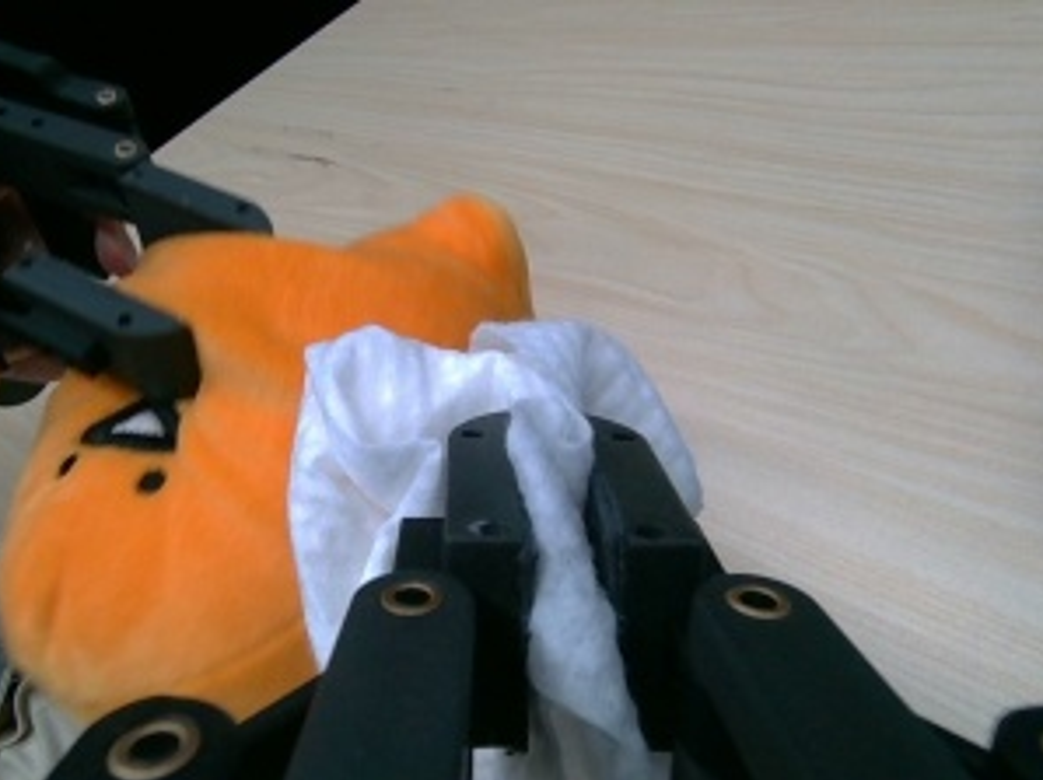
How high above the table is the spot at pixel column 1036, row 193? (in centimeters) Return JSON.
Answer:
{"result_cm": 0.0}
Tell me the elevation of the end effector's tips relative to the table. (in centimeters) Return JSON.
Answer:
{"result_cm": 9.7}
